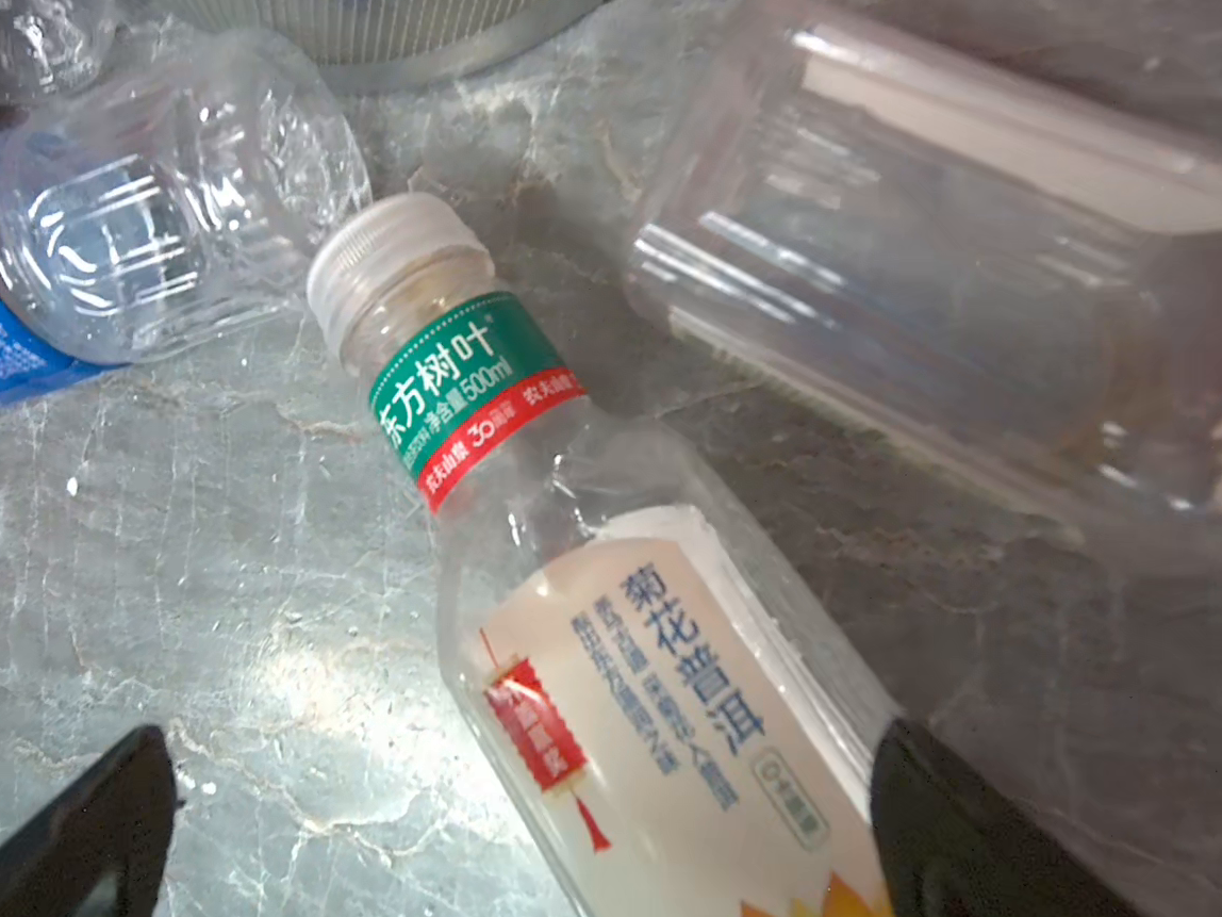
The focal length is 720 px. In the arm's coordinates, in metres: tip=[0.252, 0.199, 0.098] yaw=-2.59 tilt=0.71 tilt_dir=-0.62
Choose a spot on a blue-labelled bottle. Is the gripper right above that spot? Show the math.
Blue-labelled bottle: at (124, 229)
Where the gripper would land: (546, 723)
Gap right in the image: about -0.097 m
Gap up in the image: about 0.088 m
Image right, in the arm's axes = (cos(yaw), sin(yaw)) = (cos(-2.59), sin(-2.59)) = (-0.852, -0.524)
Image up, in the arm's axes = (-sin(yaw), cos(yaw)) = (0.524, -0.852)
Move = gap right * image right + gap up * image up = -0.097 * (-0.852, -0.524) + 0.088 * (0.524, -0.852) = (0.129, -0.024) m
Goal = tip + move = (0.252, 0.199) + (0.129, -0.024) = (0.381, 0.175) m
Length of the move = sqrt(0.129^2 + (-0.024)^2) = 0.131 m
Lined up (within 0.02 m)? 0.131 >= 0.02, so no
